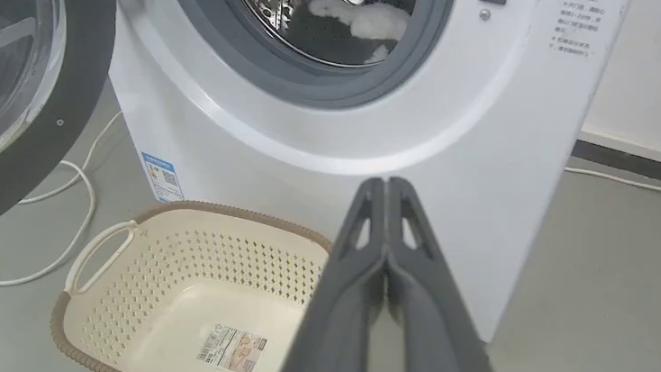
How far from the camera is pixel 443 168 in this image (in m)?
0.449

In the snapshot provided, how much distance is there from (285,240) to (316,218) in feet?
0.173

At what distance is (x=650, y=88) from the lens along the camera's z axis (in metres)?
0.763

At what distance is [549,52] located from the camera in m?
0.326

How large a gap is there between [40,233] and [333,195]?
0.575m

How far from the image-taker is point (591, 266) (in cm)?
71.6

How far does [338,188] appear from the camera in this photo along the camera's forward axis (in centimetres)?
55.2

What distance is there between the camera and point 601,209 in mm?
813

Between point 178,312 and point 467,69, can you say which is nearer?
point 467,69

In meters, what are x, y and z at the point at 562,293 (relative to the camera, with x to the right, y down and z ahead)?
(0.372, 0.173, 0.682)

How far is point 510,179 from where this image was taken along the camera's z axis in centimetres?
41.3

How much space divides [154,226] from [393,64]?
40.6cm

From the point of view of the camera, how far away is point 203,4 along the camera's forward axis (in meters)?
0.517

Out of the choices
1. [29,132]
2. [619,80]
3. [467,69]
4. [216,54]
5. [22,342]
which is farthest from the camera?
[619,80]

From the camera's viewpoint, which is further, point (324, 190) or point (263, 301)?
point (263, 301)

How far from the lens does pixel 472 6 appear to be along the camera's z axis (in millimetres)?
356

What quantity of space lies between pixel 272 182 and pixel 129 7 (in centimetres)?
28.3

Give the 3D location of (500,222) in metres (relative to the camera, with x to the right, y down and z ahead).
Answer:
(0.178, 0.038, 0.453)

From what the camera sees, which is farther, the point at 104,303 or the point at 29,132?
the point at 104,303

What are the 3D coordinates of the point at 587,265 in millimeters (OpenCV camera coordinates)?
(439, 137, 719)

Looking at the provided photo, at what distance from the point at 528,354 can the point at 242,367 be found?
0.397 metres

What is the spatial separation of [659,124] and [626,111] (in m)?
0.067

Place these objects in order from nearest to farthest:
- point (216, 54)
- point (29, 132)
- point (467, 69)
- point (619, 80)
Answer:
point (467, 69), point (29, 132), point (216, 54), point (619, 80)
